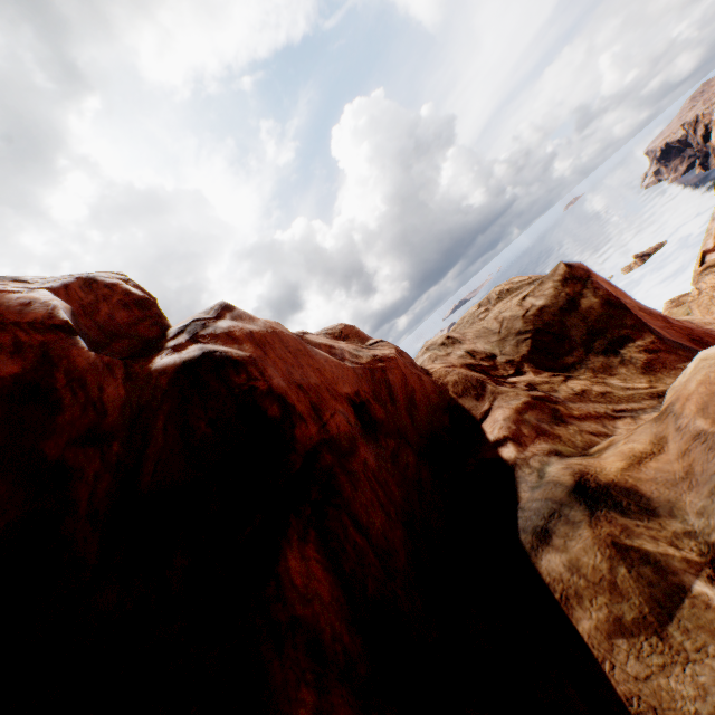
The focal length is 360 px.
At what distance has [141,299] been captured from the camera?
7090 mm

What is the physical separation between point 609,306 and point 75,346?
1279 cm

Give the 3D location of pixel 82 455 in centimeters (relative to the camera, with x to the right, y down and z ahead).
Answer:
(-325, 115, 421)

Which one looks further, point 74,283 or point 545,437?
point 545,437

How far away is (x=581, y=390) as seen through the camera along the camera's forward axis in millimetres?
9359

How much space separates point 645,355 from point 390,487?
7.87m

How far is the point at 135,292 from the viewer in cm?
712

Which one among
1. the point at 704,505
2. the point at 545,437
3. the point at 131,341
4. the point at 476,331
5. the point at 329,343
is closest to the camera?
the point at 704,505

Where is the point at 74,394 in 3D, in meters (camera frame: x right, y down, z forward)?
(-3.44, 0.45, 4.34)

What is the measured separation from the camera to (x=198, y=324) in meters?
6.68

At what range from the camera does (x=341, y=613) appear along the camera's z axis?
13.5ft

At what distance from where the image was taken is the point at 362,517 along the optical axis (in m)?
5.28

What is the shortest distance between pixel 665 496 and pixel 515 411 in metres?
3.38

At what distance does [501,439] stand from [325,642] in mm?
4914

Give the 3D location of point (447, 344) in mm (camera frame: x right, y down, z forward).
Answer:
(3701, -529, 14711)

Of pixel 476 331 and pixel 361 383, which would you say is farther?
pixel 476 331

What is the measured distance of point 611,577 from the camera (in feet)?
13.2

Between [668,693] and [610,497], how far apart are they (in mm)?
2091

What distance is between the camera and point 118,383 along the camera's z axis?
4730 millimetres

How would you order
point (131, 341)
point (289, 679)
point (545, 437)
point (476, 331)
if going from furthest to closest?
point (476, 331), point (545, 437), point (131, 341), point (289, 679)

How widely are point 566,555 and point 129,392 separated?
607 cm

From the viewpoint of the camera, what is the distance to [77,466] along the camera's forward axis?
4172 millimetres

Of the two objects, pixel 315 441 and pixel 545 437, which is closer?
pixel 315 441
